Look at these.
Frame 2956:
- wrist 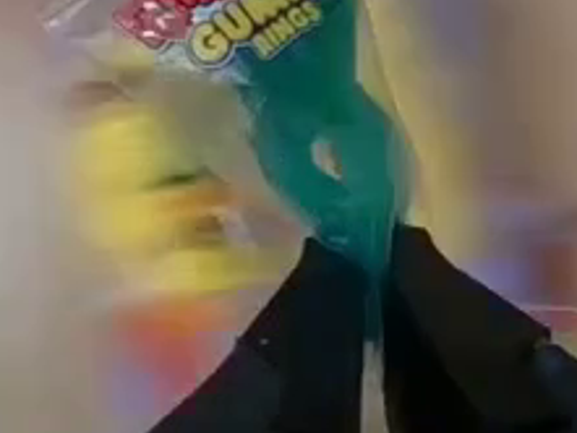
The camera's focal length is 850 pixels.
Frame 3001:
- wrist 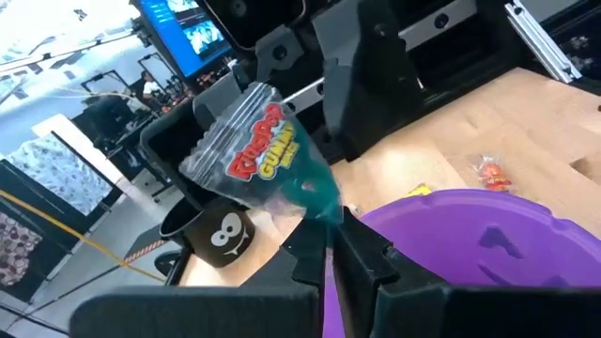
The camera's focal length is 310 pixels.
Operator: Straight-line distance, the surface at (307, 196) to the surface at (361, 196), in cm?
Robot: 40.7
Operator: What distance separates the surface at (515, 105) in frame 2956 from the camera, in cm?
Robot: 18.3
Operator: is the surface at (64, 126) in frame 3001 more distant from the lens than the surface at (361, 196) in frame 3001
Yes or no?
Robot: yes
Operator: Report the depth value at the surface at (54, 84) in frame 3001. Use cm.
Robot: 445.8
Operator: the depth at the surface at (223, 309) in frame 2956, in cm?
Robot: 16.0
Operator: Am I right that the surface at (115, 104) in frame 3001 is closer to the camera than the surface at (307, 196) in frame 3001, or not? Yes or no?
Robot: no
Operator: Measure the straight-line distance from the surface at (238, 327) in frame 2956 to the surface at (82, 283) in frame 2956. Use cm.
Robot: 3.1
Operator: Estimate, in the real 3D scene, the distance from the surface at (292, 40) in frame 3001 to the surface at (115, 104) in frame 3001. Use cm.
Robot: 488.6
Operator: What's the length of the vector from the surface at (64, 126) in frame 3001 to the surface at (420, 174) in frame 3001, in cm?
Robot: 569.7
